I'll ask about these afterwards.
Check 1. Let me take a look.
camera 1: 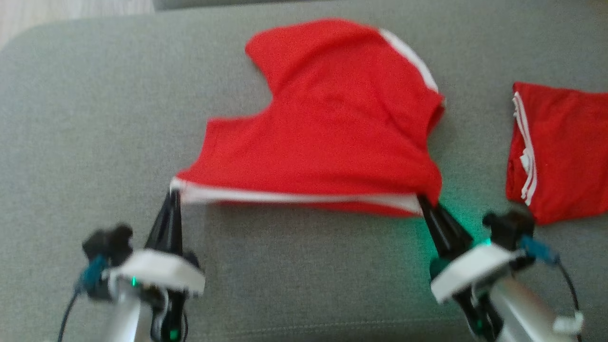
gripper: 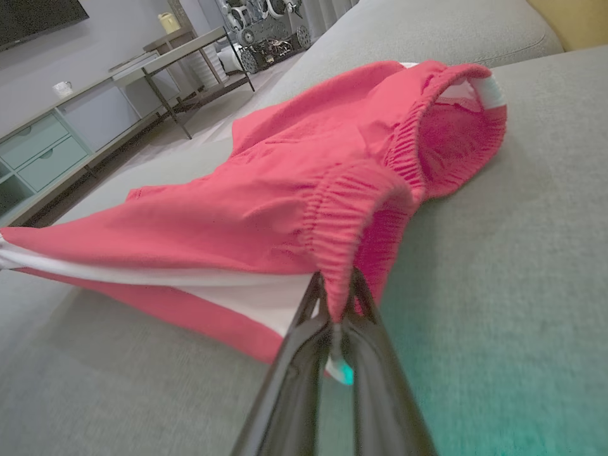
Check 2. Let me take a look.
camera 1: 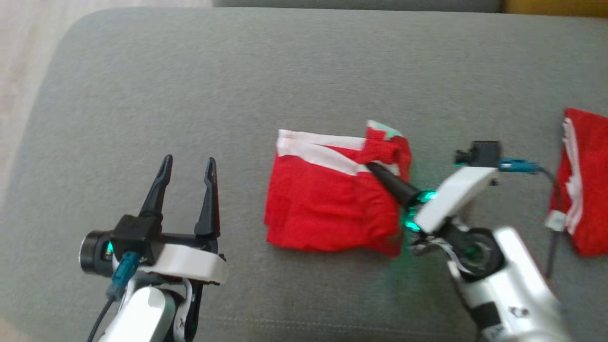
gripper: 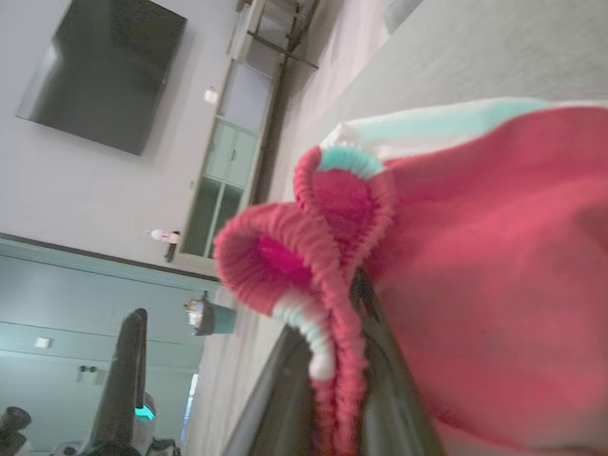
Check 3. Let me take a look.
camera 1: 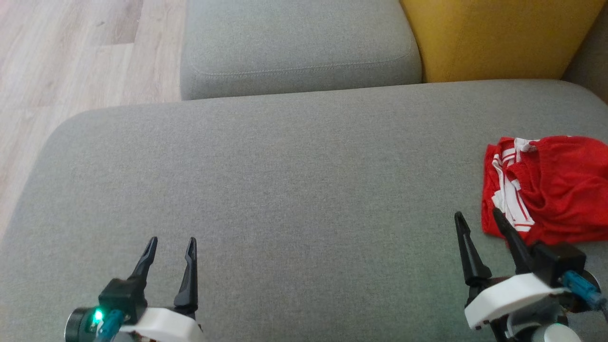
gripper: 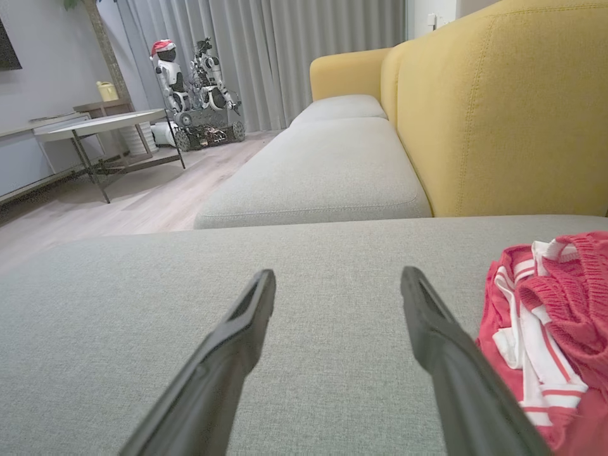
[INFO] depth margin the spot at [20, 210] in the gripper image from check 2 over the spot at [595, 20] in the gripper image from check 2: 74.2in
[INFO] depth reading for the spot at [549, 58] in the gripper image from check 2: 5.3in
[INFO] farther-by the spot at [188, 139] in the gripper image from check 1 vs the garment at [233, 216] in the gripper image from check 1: 79.9in
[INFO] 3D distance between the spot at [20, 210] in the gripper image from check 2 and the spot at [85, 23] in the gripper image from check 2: 53.7in
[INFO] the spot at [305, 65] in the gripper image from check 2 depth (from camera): 92.5in
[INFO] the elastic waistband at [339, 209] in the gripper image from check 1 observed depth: 4.0in
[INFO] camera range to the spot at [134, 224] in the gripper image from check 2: 87.0in
